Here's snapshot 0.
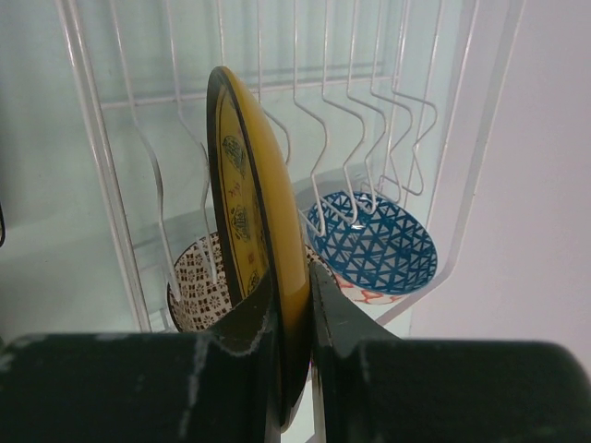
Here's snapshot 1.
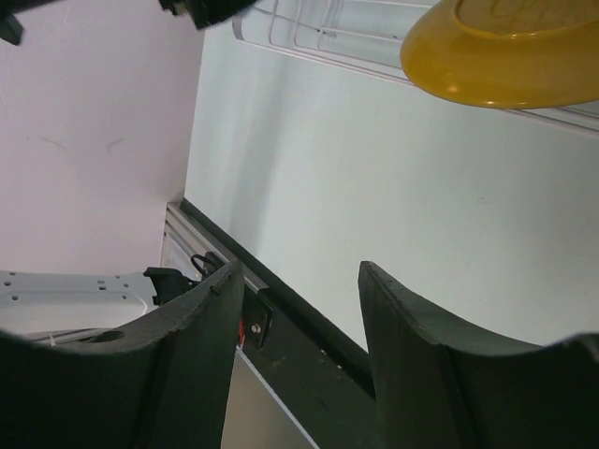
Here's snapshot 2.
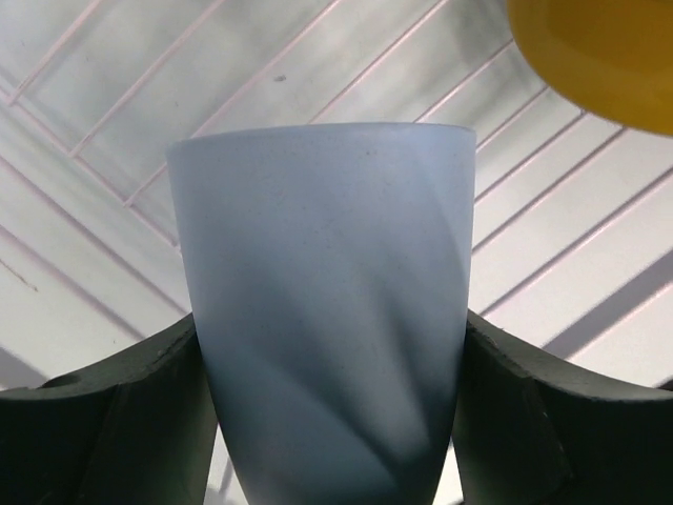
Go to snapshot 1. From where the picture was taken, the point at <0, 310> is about 354 mm away.
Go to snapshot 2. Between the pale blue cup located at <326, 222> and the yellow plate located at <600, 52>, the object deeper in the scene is the yellow plate.
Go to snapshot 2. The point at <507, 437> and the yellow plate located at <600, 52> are 136 mm apart.
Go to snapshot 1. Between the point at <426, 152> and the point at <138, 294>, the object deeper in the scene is the point at <138, 294>.
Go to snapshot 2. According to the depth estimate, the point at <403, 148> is 76 mm from the camera.
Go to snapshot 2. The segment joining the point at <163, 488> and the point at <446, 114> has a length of 199 mm.
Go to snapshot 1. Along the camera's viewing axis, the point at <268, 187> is 517 mm out.
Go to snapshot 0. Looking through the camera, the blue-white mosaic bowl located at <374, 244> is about 352 mm away.
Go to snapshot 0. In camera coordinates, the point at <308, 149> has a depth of 322 mm.
